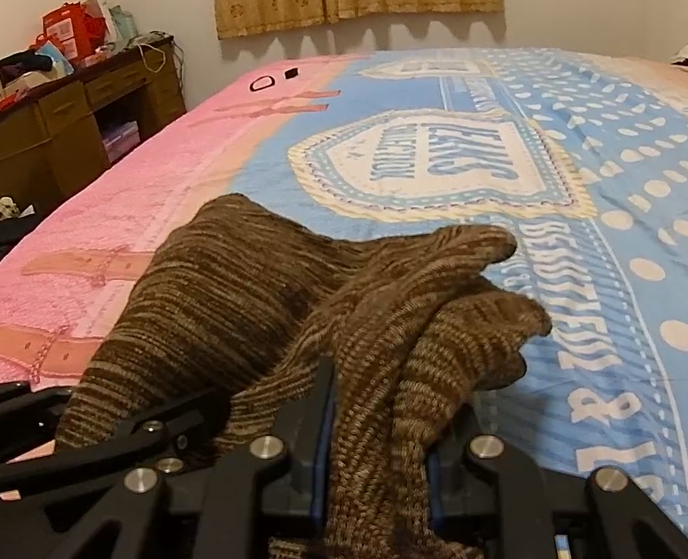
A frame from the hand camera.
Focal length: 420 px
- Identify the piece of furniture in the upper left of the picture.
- a wooden desk with drawers
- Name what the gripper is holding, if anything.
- a brown knitted fabric item
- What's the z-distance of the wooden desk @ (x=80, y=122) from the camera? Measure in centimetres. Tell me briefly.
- The wooden desk @ (x=80, y=122) sits 141.7 cm from the camera.
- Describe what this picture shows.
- A black gripper holds a brown striped knitted item over a bed with a pink and blue printed cover, with a cluttered wooden desk and a yellowish curtain in the background.
